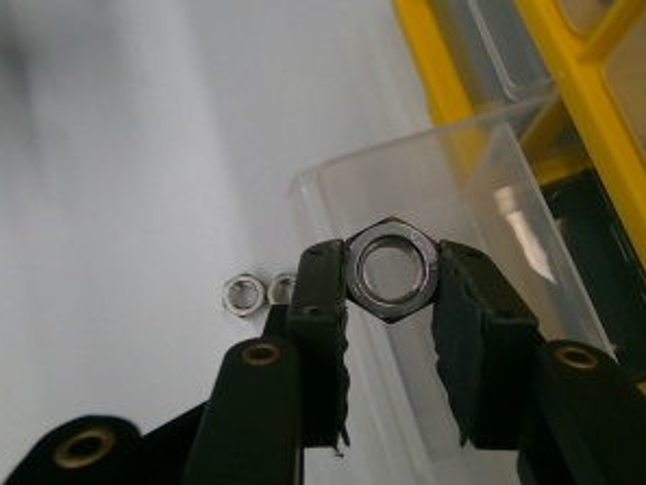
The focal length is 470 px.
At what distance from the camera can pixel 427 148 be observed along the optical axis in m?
0.171

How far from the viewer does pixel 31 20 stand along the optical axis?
0.310 m

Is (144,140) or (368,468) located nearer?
(368,468)

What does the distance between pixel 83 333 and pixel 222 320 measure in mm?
74

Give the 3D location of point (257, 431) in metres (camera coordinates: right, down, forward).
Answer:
(-0.008, 0.023, 0.059)

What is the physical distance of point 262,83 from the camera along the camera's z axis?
0.288m

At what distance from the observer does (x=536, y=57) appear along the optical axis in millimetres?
163

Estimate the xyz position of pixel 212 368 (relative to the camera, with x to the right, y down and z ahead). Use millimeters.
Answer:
(-57, 65, 246)

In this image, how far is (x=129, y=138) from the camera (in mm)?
284

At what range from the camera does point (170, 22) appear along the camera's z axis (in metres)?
0.303

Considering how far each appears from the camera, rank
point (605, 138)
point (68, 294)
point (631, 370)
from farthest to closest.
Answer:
point (68, 294) → point (631, 370) → point (605, 138)

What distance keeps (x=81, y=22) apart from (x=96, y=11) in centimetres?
1.2

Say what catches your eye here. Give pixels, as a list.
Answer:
- steel hex nut (388, 272)

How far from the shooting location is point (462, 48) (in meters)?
0.239

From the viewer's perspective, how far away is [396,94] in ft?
0.921

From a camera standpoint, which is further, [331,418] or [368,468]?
[368,468]

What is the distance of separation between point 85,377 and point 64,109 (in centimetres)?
16.0

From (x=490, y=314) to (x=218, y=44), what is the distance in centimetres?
27.4
